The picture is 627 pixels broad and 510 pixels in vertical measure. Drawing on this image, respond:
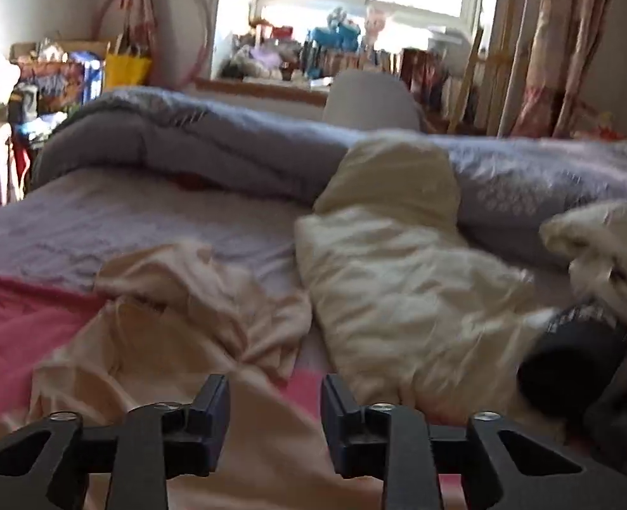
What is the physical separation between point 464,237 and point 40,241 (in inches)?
31.79

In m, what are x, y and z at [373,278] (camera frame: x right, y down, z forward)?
(0.083, 0.031, 0.651)

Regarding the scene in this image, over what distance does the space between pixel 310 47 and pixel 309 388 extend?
8.880 feet

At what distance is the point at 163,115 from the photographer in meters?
1.02

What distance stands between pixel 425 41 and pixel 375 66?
1.740ft

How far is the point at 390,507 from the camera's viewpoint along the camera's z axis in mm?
60

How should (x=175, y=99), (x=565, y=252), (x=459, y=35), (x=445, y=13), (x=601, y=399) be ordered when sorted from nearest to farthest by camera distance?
1. (x=601, y=399)
2. (x=565, y=252)
3. (x=175, y=99)
4. (x=459, y=35)
5. (x=445, y=13)

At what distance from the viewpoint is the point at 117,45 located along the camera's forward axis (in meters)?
2.09

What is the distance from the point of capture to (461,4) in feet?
8.51

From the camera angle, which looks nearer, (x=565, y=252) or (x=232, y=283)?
(x=232, y=283)

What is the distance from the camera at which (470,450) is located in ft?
0.27

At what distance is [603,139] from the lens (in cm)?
182.7

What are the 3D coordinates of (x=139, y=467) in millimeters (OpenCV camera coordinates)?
(-28, 34, 67)

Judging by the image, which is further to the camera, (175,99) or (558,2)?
(558,2)

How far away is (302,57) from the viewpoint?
279.1cm

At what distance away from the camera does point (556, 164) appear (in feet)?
3.42

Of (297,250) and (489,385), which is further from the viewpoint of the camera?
(297,250)

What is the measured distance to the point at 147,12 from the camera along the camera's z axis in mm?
2205

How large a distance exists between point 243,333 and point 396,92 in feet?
4.70

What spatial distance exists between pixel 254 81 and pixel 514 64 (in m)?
1.34

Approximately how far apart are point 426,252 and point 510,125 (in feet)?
5.29

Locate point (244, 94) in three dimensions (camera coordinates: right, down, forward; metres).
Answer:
(-0.351, -0.845, 2.379)

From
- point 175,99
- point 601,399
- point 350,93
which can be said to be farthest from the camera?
point 350,93
